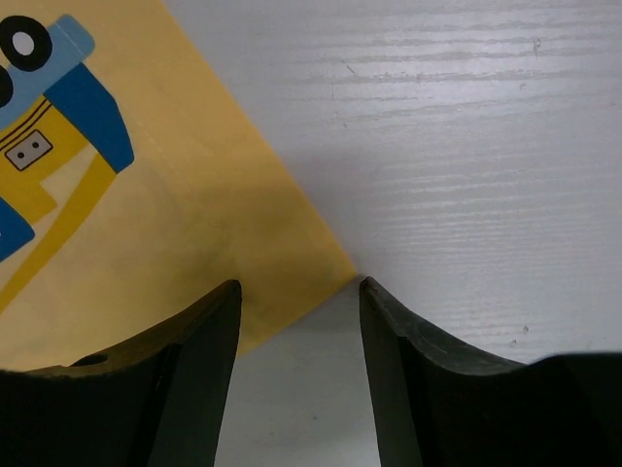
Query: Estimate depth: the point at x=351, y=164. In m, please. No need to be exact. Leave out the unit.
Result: 0.14
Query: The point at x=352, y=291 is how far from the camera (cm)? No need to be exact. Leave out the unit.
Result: 15
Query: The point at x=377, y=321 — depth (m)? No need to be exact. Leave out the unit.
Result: 0.10
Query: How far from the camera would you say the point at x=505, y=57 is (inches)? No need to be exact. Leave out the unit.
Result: 5
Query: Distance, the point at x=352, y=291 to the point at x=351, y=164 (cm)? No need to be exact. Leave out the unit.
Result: 5
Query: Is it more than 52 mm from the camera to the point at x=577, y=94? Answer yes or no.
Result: yes
